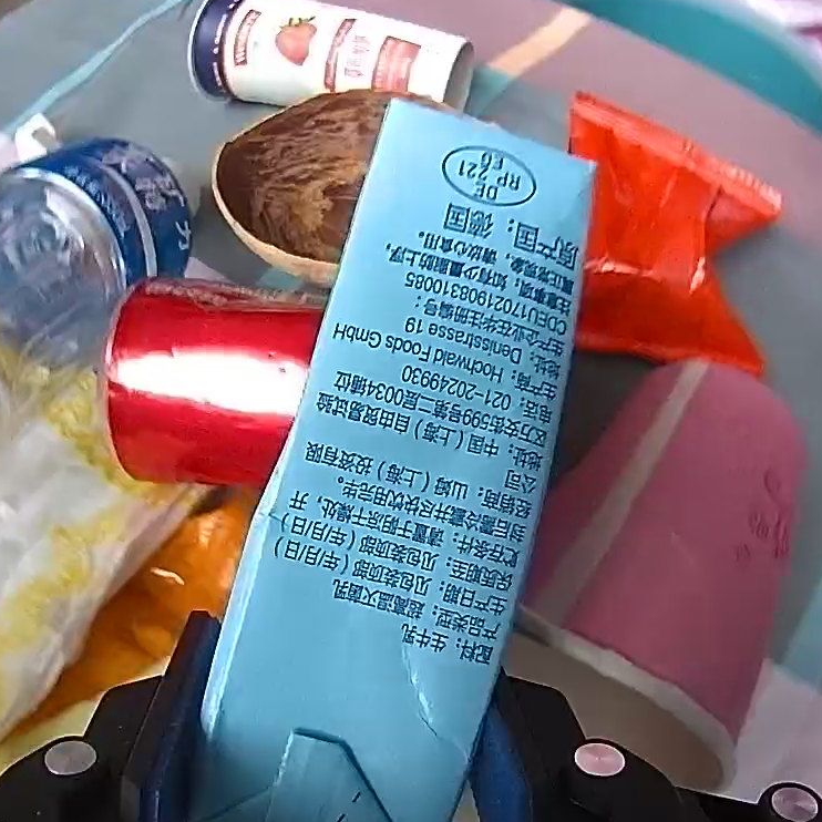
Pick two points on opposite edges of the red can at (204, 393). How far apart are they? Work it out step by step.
Real size: about 4.9 cm
Endpoints: (190, 484), (222, 284)
Size in pixels = sqrt((222 - 190)^2 + (484 - 284)^2) = 203 px
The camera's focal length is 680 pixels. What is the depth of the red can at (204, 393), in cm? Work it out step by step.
Distance from the camera = focal length * real size / size in pixels = 680 * 4.9 / 203 = 16.4 cm
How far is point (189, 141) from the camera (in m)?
0.272
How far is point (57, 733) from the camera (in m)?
0.142
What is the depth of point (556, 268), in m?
0.096
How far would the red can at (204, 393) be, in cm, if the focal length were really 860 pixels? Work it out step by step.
Distance from the camera = focal length * real size / size in pixels = 860 * 4.9 / 203 = 20.8 cm
